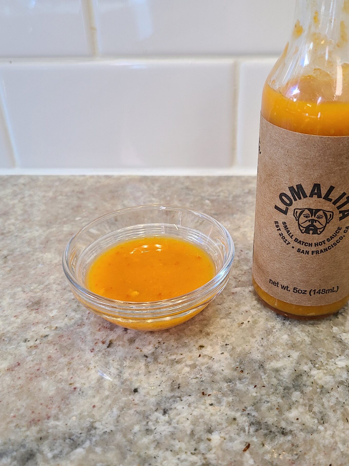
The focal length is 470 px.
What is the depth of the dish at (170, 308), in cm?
20.5
